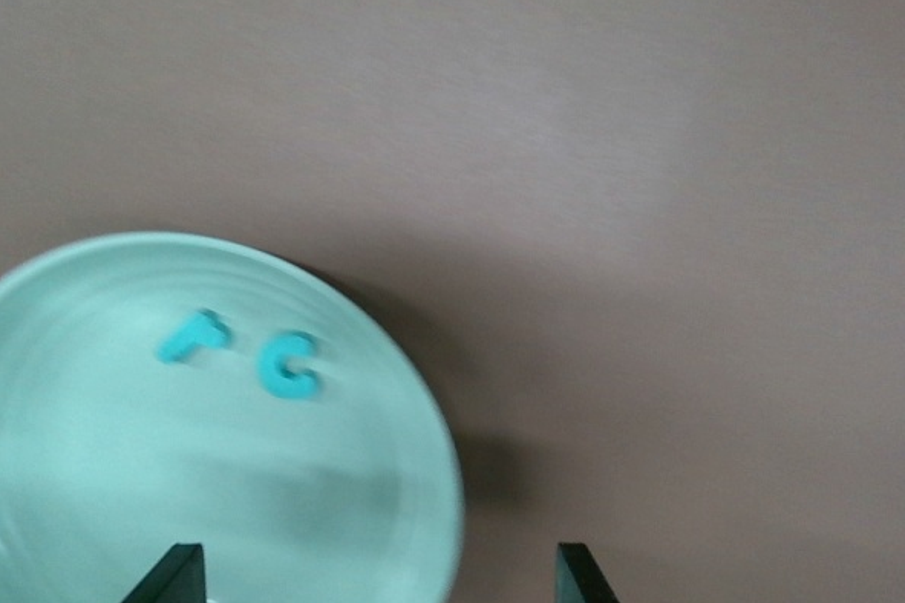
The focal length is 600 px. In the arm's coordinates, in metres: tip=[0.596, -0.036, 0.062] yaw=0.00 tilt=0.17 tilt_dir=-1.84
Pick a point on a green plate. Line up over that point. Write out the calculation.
Green plate: at (49, 462)
Spot straight below the gripper: (399, 455)
Gap right in the image ≈ -0.140 m
Gap up in the image ≈ -0.005 m
Image right, in the arm's axes = (cos(yaw), sin(yaw)) = (cos(0.00), sin(0.00)) = (1.000, 0.000)
Image up, in the arm's axes = (-sin(yaw), cos(yaw)) = (0.000, 1.000)
Move = gap right × image right + gap up × image up = -0.140 × (1.000, 0.000) + (-0.005) × (0.000, 1.000) = (-0.140, -0.005) m
New position = tip + move = (0.596, -0.036) + (-0.140, -0.005) = (0.456, -0.041) m
Distance to move = √((-0.140)² + (-0.005)²) = 0.140 m
Lined up to begin with (within 0.02 m)? 0.140 ≥ 0.02, so no
